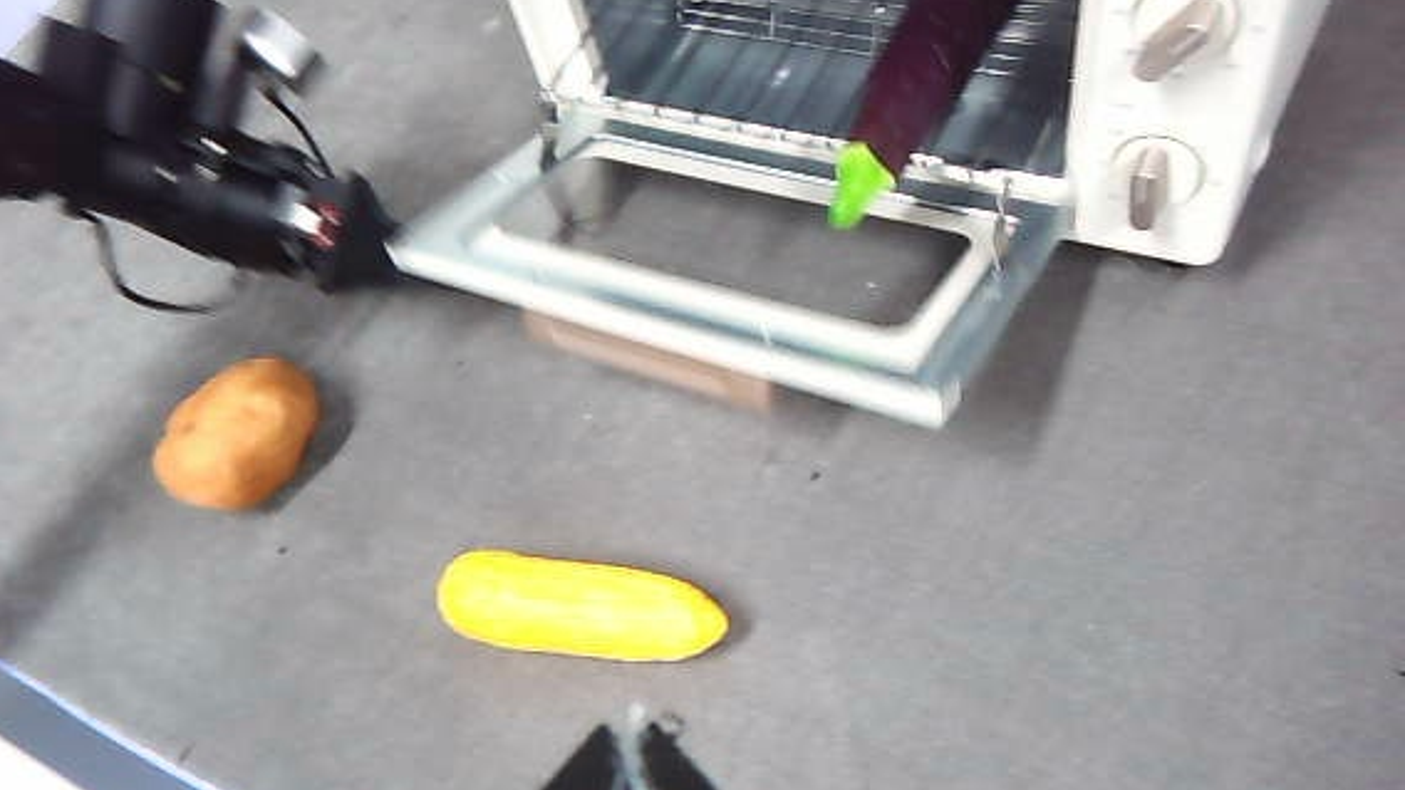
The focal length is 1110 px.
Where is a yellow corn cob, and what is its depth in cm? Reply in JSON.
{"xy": [509, 600], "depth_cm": 49.6}
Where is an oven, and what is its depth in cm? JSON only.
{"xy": [657, 216], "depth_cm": 64.2}
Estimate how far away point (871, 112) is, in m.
0.469
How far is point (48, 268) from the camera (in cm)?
75.1
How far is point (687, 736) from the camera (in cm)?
48.7
